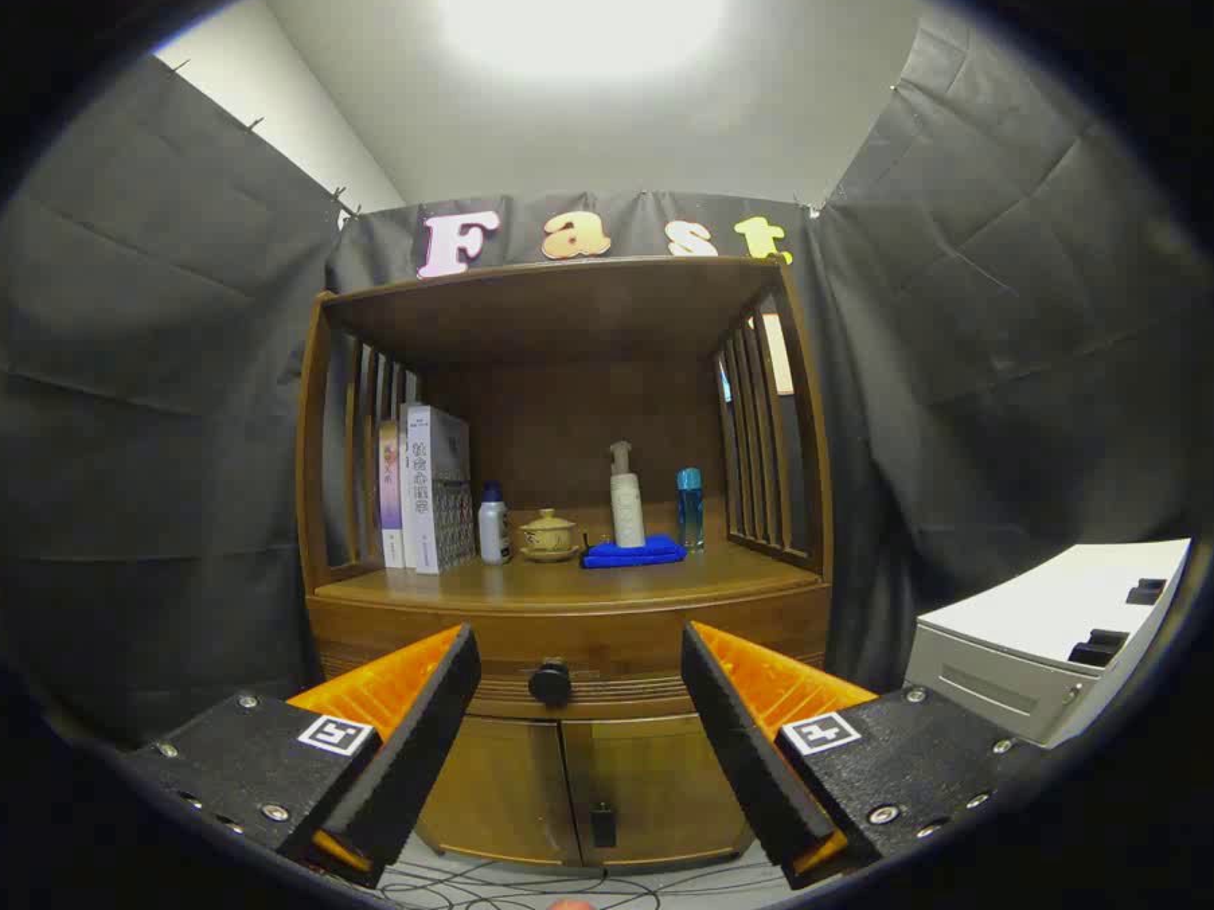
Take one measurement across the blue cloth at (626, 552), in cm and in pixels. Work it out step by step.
Real size ≈ 13.2 cm
Edges: (583, 556), (682, 547)
Size in pixels = √((682 - 583)² + (556 - 547)²) = 99 px
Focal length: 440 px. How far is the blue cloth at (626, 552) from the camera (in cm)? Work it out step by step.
Distance = focal length × real size / size in pixels = 440 × 13.2 / 99 = 58.7 cm
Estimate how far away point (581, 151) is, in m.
1.900
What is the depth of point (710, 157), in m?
1.829
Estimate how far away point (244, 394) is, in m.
0.848
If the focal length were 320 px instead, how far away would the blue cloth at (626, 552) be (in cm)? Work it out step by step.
Distance = focal length × real size / size in pixels = 320 × 13.2 / 99 = 42.7 cm
